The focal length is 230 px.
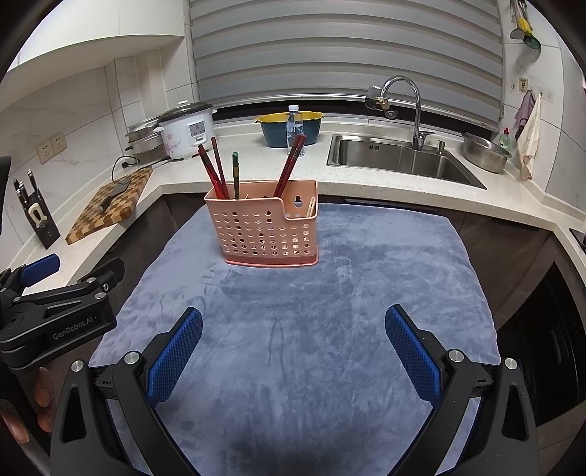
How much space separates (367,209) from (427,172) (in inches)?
23.90

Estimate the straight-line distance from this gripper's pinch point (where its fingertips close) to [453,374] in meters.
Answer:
0.093

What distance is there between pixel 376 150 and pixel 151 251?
39.82 inches

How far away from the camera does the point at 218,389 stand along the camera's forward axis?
9.71 inches

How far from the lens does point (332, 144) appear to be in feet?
2.719

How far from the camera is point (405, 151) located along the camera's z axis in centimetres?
87.7

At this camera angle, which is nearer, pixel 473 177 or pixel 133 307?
pixel 133 307

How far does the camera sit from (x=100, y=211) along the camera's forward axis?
503 mm

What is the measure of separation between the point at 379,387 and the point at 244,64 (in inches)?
51.06

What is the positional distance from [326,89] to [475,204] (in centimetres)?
82.8

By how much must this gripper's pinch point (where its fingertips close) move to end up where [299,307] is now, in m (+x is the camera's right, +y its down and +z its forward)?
(0.006, 0.059, 0.215)

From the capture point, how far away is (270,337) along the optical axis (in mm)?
308

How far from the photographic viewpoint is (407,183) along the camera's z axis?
55.2 cm

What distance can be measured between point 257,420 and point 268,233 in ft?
0.926

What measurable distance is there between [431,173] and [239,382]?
42.23 inches

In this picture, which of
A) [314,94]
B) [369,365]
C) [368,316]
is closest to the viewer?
[369,365]

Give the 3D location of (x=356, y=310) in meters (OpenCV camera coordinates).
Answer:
(0.093, 0.097, 0.327)

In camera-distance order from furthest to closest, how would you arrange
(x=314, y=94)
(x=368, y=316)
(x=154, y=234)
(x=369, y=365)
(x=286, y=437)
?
(x=314, y=94)
(x=154, y=234)
(x=368, y=316)
(x=369, y=365)
(x=286, y=437)

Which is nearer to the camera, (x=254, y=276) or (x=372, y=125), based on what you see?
(x=254, y=276)

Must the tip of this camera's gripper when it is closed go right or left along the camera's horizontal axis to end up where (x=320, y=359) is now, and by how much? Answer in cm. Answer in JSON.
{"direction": "right", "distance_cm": 3.3}

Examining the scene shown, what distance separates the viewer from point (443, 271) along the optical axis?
36.3cm

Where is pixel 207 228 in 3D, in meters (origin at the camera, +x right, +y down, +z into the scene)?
(-0.215, -0.044, 0.534)

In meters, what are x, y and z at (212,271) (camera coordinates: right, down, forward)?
(-0.157, 0.049, 0.417)

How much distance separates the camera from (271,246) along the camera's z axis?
1.282 ft

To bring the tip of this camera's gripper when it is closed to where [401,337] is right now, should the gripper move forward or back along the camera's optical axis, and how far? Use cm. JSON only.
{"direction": "back", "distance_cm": 4.5}

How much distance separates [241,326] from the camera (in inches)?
12.79

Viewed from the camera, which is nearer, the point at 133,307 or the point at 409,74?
the point at 133,307
